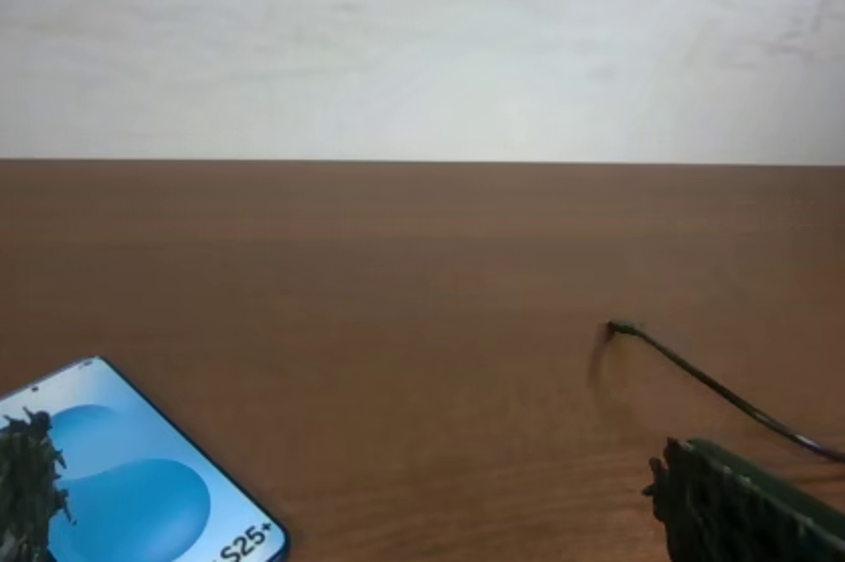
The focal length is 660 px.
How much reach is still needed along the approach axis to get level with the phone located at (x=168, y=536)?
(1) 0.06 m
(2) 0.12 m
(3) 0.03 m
2
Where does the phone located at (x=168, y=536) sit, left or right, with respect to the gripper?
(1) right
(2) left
2
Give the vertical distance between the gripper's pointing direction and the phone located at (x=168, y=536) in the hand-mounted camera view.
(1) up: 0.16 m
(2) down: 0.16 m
2
